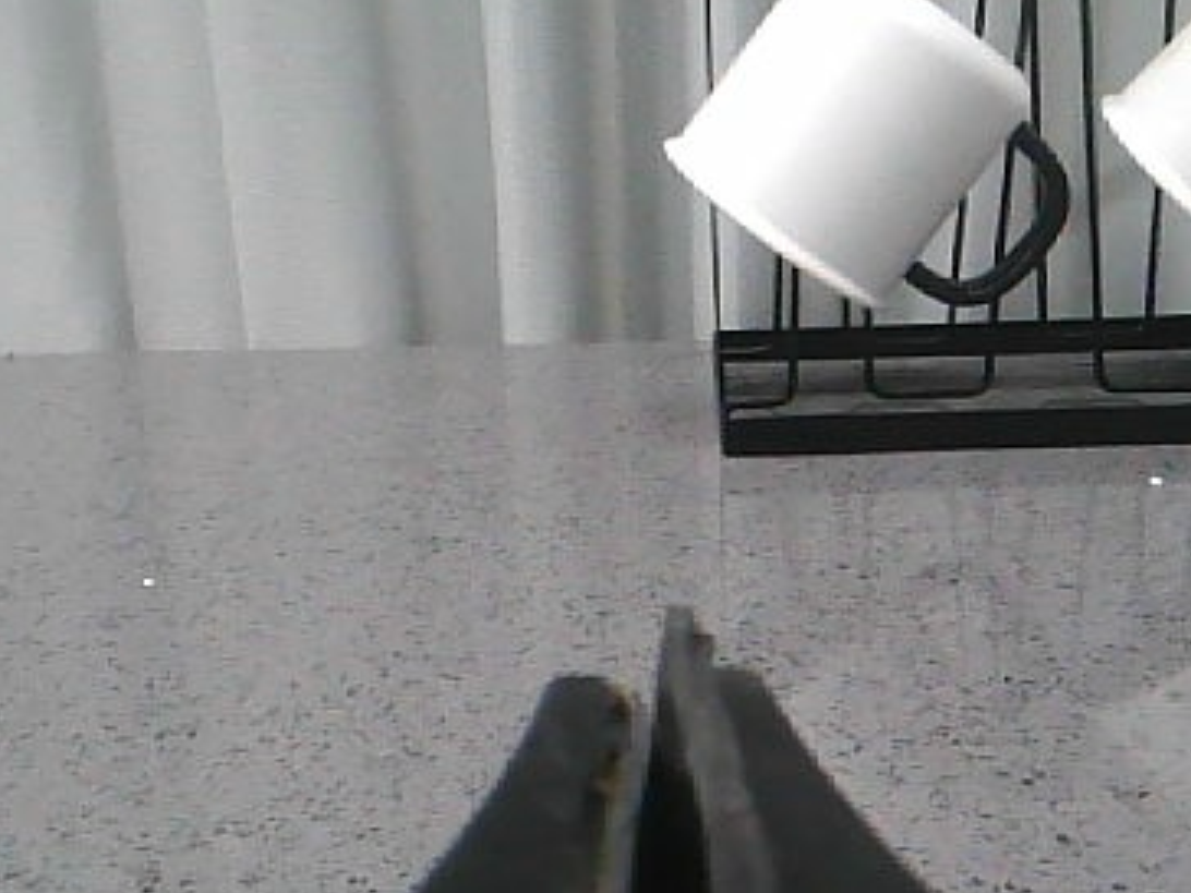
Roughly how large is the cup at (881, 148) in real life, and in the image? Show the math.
Real size ~ 12.3 cm
Endpoints: (748, 47), (1035, 265)
Size in the image = sqrt((1035 - 748)**2 + (265 - 47)**2) = 360 px
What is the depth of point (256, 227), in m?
0.717
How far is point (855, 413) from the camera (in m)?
0.555
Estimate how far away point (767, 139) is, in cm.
50.2
